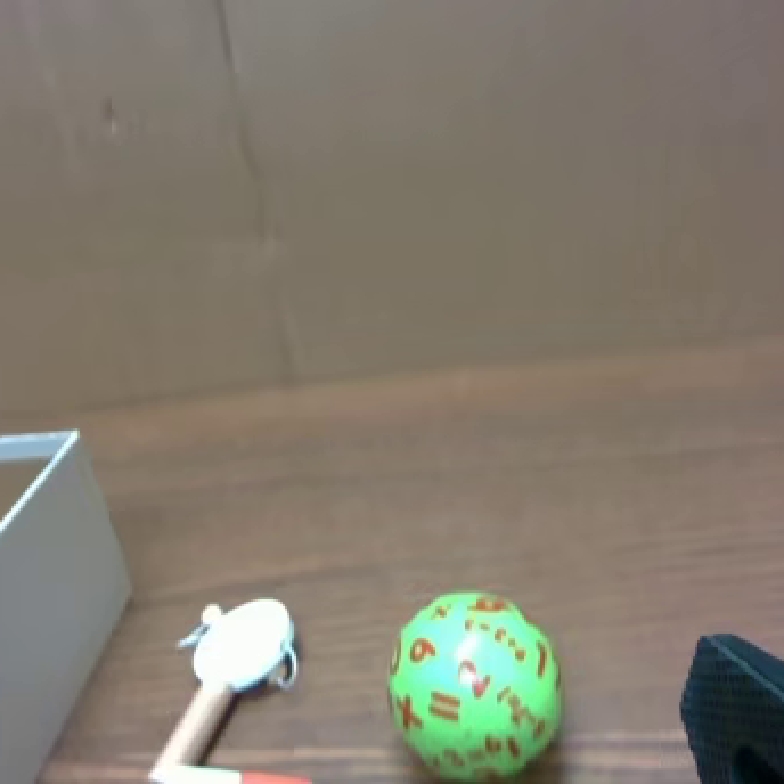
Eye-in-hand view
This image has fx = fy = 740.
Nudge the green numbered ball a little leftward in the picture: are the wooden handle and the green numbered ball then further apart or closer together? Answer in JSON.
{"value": "closer together"}
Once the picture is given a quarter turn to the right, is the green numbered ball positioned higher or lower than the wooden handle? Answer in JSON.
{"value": "lower"}
